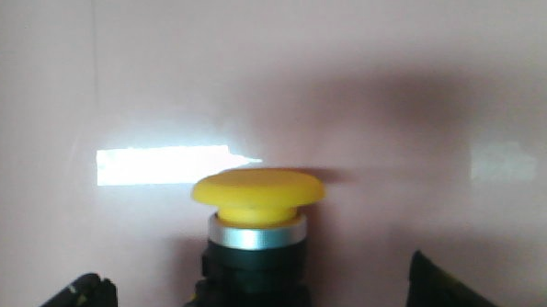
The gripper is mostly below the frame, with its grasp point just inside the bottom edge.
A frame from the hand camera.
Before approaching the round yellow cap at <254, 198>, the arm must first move 0.1 inches left and 0.9 inches up.
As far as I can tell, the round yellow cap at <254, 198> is 4.7 inches from the camera.
